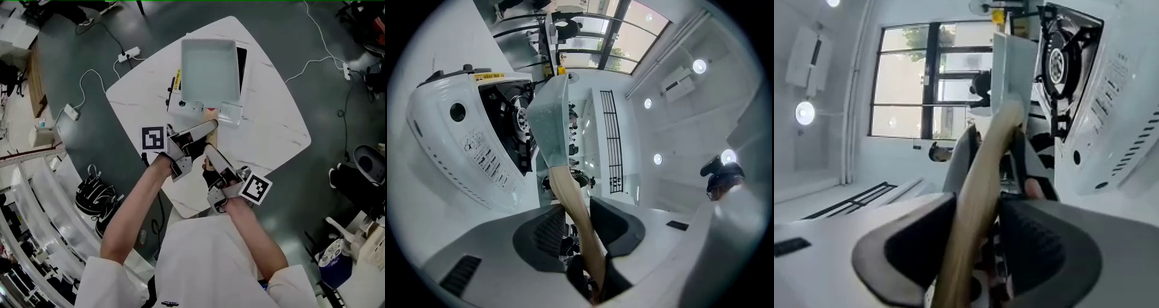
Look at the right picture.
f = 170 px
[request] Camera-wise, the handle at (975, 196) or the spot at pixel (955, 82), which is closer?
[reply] The handle at (975, 196)
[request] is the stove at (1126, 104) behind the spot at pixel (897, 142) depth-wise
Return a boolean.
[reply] False
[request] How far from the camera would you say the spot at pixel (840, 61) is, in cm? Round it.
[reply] 356 cm
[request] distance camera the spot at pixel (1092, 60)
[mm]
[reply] 165 mm
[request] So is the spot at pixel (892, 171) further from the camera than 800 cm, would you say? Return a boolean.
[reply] False
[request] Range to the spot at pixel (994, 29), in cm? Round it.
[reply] 367 cm
